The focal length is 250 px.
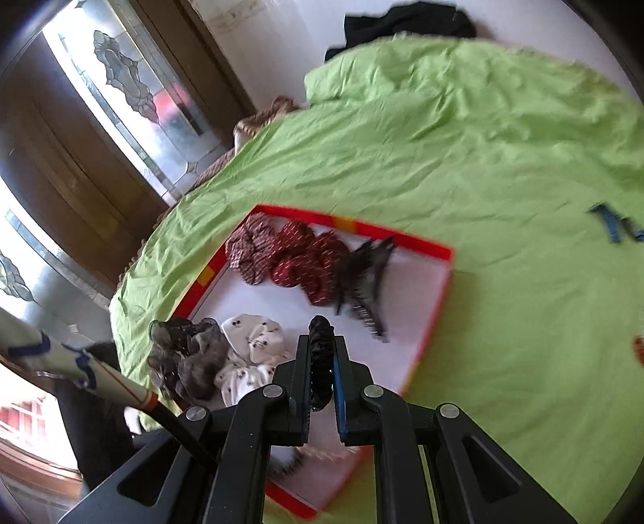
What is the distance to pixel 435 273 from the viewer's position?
0.22 m

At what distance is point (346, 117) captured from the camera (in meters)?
0.39

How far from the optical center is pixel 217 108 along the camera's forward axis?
32.41 inches

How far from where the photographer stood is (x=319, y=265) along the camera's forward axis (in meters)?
0.24

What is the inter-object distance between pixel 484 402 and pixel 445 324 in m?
0.08

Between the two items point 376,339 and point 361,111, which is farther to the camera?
point 361,111

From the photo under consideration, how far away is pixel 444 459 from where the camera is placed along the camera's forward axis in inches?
1.83

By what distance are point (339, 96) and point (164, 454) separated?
0.65 m

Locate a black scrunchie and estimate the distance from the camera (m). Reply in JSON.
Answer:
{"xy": [321, 363], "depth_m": 0.106}

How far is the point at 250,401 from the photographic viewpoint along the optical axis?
6.8 cm

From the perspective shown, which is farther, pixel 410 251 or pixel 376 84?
pixel 376 84

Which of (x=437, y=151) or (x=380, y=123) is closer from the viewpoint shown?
(x=437, y=151)

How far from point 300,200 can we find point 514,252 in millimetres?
291

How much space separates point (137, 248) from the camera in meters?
0.79

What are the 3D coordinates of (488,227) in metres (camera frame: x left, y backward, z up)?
(-0.193, -0.229, 0.058)

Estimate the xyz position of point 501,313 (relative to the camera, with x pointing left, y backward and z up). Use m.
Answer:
(-0.168, -0.180, -0.032)

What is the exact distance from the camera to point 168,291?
331 millimetres

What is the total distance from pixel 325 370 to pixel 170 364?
0.19 meters
